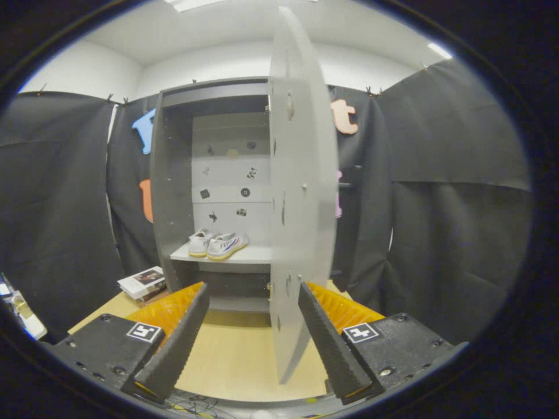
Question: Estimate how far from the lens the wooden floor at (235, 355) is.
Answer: 389 mm

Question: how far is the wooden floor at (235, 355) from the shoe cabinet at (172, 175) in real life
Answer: 699 mm

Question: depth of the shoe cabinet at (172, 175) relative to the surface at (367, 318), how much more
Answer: 480 mm

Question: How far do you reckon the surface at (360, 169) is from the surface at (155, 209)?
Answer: 1025 mm

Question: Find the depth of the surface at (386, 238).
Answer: 1056 mm

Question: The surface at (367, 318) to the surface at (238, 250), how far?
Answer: 565 mm

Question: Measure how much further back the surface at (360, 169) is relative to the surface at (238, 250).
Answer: 405 mm

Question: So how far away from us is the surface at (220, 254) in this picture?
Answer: 523 mm

